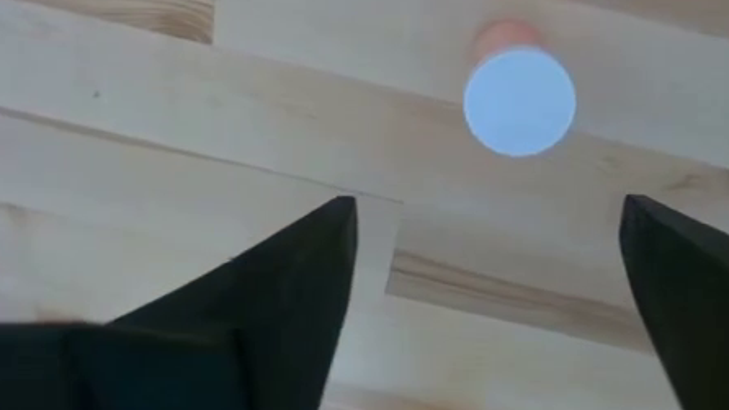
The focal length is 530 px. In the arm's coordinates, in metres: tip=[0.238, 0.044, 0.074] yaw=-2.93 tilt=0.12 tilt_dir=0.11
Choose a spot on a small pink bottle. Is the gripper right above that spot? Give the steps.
Small pink bottle: at (520, 97)
Going straight down, the gripper lands at: (496, 166)
Error right in the picture ≈ 0.005 m
Error up in the picture ≈ 0.017 m
Picture right, in the arm's axes = (cos(yaw), sin(yaw)) = (cos(-2.93), sin(-2.93)) = (-0.978, -0.210)
Picture up, in the arm's axes = (-sin(yaw), cos(yaw)) = (0.210, -0.978)
Move = error right × picture right + error up × picture up = 0.005 × (-0.978, -0.210) + 0.017 × (0.210, -0.978) = (-0.001, -0.018) m
Goal = tip + move = (0.238, 0.044) + (-0.001, -0.018) = (0.237, 0.026) m
Length of the move = √((-0.001)² + (-0.018)²) = 0.018 m
Lined up (within 0.02 m)? 0.018 < 0.02, so yes
